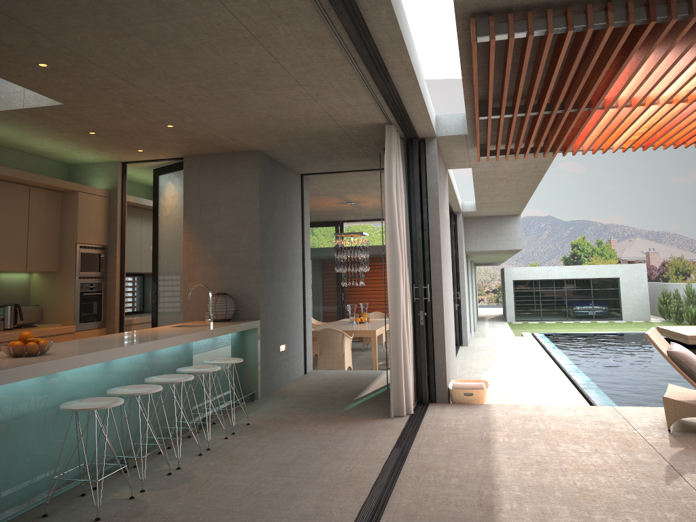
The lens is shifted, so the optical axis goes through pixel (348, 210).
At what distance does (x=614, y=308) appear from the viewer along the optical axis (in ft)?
97.9

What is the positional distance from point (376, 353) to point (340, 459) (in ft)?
19.5

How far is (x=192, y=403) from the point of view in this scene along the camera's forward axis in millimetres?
5742

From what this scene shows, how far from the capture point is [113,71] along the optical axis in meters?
4.52

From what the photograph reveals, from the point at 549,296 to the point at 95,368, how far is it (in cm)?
2908

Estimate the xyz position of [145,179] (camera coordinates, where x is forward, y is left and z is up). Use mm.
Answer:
(9137, 3086, 479)

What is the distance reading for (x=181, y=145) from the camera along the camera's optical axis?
701 centimetres

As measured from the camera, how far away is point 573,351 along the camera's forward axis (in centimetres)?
1301

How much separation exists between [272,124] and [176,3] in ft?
8.90

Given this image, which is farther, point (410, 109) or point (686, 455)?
point (410, 109)

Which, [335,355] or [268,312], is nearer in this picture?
[268,312]

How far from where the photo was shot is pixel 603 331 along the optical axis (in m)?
24.1

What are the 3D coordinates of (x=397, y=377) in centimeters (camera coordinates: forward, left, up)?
(592, -49, -165)

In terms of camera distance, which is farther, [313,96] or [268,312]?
[268,312]

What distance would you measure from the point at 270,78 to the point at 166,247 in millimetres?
3977

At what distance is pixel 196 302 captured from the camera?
7.31 m

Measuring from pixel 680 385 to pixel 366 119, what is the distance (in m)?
6.45

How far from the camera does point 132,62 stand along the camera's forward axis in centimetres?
435

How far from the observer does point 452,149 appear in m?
7.63

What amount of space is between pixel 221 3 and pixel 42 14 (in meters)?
1.08

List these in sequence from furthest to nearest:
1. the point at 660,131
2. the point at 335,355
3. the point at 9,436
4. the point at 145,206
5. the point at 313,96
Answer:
the point at 335,355, the point at 145,206, the point at 660,131, the point at 313,96, the point at 9,436

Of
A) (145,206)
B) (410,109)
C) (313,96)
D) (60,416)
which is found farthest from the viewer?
(145,206)

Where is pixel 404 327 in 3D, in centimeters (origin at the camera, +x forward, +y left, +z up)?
(608, -57, -119)
